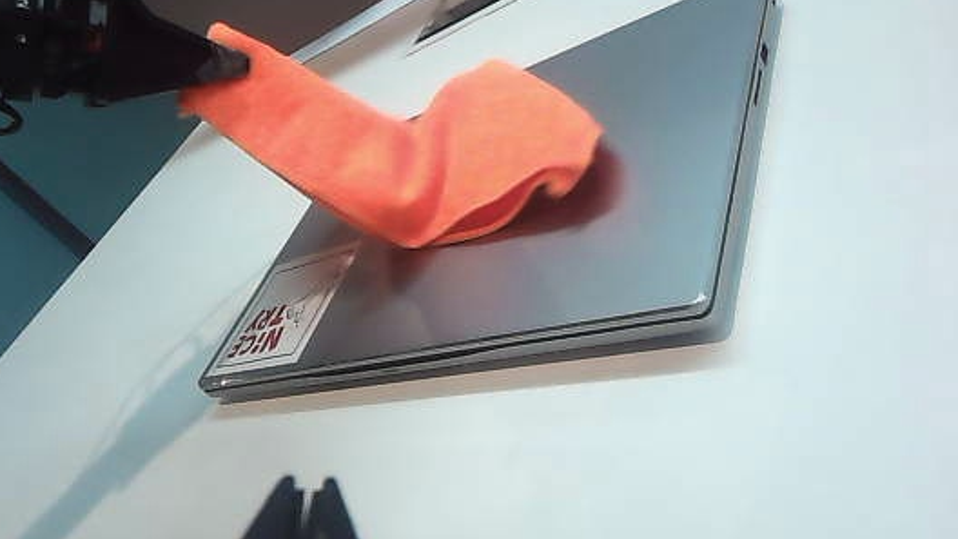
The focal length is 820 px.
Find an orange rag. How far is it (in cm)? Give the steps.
Pixel: (439, 176)
Edge pixels: (207, 121), (583, 171)
Size in the image = sqrt((583 - 207)**2 + (171 - 121)**2) = 379 px
Physical size ~ 19.4 cm
Depth = focal length * physical size / size in the image = 820 * 19.4 / 379 = 42.0 cm
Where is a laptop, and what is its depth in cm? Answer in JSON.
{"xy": [625, 265], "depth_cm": 32.1}
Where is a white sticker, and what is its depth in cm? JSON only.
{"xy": [274, 329], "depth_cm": 48.4}
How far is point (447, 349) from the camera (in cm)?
36.0
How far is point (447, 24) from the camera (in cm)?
79.2
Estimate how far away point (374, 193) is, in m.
0.424
